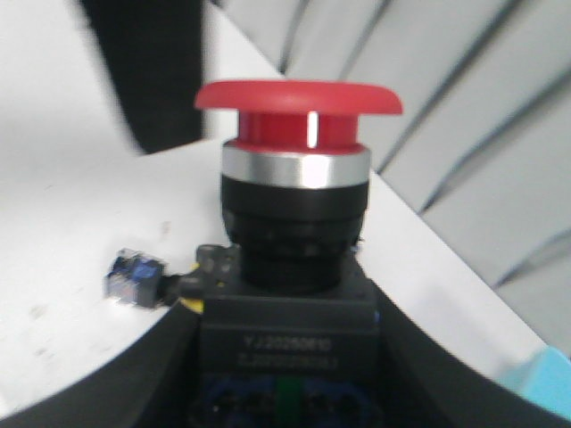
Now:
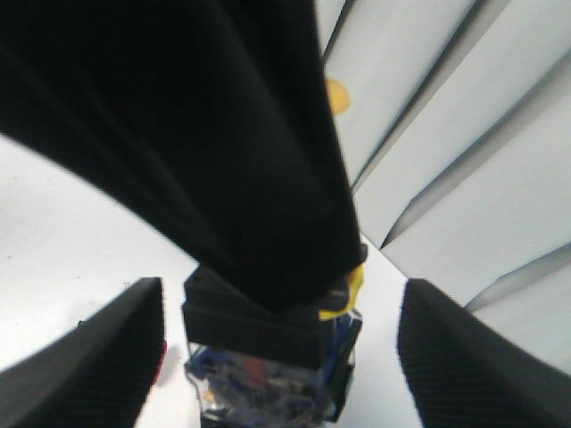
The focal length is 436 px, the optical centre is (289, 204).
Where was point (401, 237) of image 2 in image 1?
[445, 200]
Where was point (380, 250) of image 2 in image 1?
[419, 214]
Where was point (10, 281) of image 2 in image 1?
[52, 210]
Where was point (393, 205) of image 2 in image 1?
[438, 164]
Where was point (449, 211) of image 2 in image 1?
[502, 167]
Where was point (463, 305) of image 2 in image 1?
[508, 271]
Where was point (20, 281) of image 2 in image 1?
[62, 211]
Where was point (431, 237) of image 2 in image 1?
[479, 198]
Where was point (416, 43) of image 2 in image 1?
out of view
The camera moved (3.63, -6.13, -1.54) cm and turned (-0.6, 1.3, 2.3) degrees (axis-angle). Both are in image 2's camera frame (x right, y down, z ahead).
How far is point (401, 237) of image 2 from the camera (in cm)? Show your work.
Same point in image 1: (445, 200)
Lens distortion: small
Corrected for the turn = (445, 200) rotated by (0.6, -1.3, -2.3) degrees = (434, 189)
Disparity in y = 189 − 237 = -48 px
Pixels from centre = 189 − 204 = -15 px
Depth = (focal length × move down − pixels from centre × move ahead) / disparity = (436 × (-6.13) − (-15) × (-1.54)) / (-48) = (-2672.68 − 23.1) / (-48) = -2695.78 / (-48) = 56.2 cm
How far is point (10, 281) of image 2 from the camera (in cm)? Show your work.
Same point in image 1: (52, 210)
Lens distortion: small
Corrected for the turn = (52, 210) rotated by (0.6, -1.3, -2.3) degrees = (39, 215)
Disparity in y = 215 − 281 = -66 px
Pixels from centre = 215 − 204 = 11 px
Depth = (focal length × move down − pixels from centre × move ahead) / disparity = (436 × (-6.13) − 11 × (-1.54)) / (-66) = (-2672.68 − (-16.94)) / (-66) = -2655.74 / (-66) = 40.2 cm
